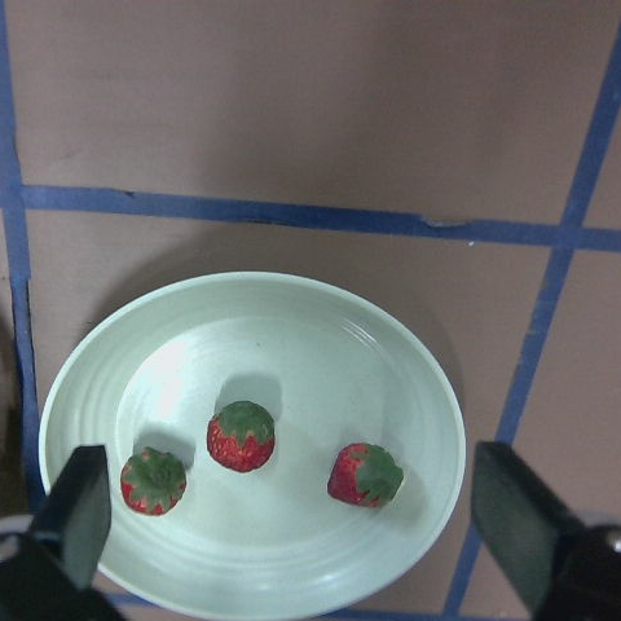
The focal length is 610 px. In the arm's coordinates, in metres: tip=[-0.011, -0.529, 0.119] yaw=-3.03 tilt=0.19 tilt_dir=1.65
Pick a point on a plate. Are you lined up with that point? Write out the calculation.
Plate: at (256, 544)
Where the gripper would land: (279, 303)
Gap right in the picture ~ -0.012 m
Gap up in the picture ~ -0.143 m
Picture right, in the arm's axes = (cos(yaw), sin(yaw)) = (cos(-3.03), sin(-3.03)) = (-0.994, -0.111)
Picture up, in the arm's axes = (-sin(yaw), cos(yaw)) = (0.111, -0.994)
Move = gap right * picture right + gap up * picture up = -0.012 * (-0.994, -0.111) + (-0.143) * (0.111, -0.994) = (-0.004, 0.143) m
Goal = tip + move = (-0.011, -0.529) + (-0.004, 0.143) = (-0.015, -0.386) m
Distance to move = sqrt((-0.004)**2 + 0.143**2) = 0.143 m
Lined up (within 0.02 m)? 0.143 >= 0.02, so no
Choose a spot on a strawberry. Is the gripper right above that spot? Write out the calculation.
Strawberry: at (239, 432)
Where the gripper would land: (279, 303)
Gap right in the picture ~ -0.018 m
Gap up in the picture ~ -0.055 m
Picture right, in the arm's axes = (cos(yaw), sin(yaw)) = (cos(-3.03), sin(-3.03)) = (-0.994, -0.111)
Picture up, in the arm's axes = (-sin(yaw), cos(yaw)) = (0.111, -0.994)
Move = gap right * picture right + gap up * picture up = -0.018 * (-0.994, -0.111) + (-0.055) * (0.111, -0.994) = (0.012, 0.057) m
Goal = tip + move = (-0.011, -0.529) + (0.012, 0.057) = (0.001, -0.472) m
Distance to move = sqrt(0.012**2 + 0.057**2) = 0.058 m
Lined up (within 0.02 m)? 0.058 >= 0.02, so no
